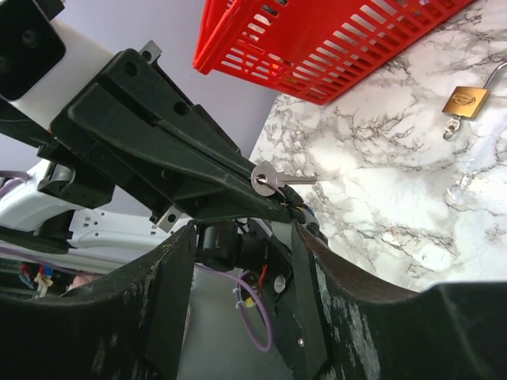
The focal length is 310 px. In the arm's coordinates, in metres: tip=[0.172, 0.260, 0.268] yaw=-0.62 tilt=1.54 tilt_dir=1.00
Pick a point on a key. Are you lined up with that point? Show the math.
Key: pixel (266, 180)
Where the gripper would land if lowered straight down: (499, 310)
Gap right in the picture ≈ 0.016 m (measured parallel to the ground, though from here the point appears left of the landing spot)
Gap up in the picture ≈ 0.024 m
Picture right, in the arm's axes = (cos(yaw), sin(yaw)) = (cos(-0.62), sin(-0.62)) = (0.814, -0.581)
Picture up, in the arm's axes = (-sin(yaw), cos(yaw)) = (0.581, 0.814)
Move = gap right * picture right + gap up * picture up = 0.016 * (0.814, -0.581) + 0.024 * (0.581, 0.814) = (0.027, 0.010) m
New position = tip + move = (0.172, 0.260) + (0.027, 0.010) = (0.199, 0.270) m
Length of the move = sqrt(0.027^2 + 0.010^2) = 0.029 m
Lined up (within 0.02 m)? 0.029 >= 0.02, so no
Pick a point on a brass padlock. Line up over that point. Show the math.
Brass padlock: pixel (465, 103)
Where the gripper would land if lowered straight down: (499, 310)
Gap right in the picture ≈ 0.064 m (measured parallel to the ground, though from here the point appears left of the landing spot)
Gap up in the picture ≈ 0.196 m
Picture right, in the arm's axes = (cos(yaw), sin(yaw)) = (cos(-0.62), sin(-0.62)) = (0.814, -0.581)
Picture up, in the arm's axes = (-sin(yaw), cos(yaw)) = (0.581, 0.814)
Move = gap right * picture right + gap up * picture up = 0.064 * (0.814, -0.581) + 0.196 * (0.581, 0.814) = (0.166, 0.122) m
New position = tip + move = (0.172, 0.260) + (0.166, 0.122) = (0.338, 0.382) m
Length of the move = sqrt(0.166^2 + 0.122^2) = 0.206 m
Lined up already (within 0.02 m)? 0.206 >= 0.02, so no
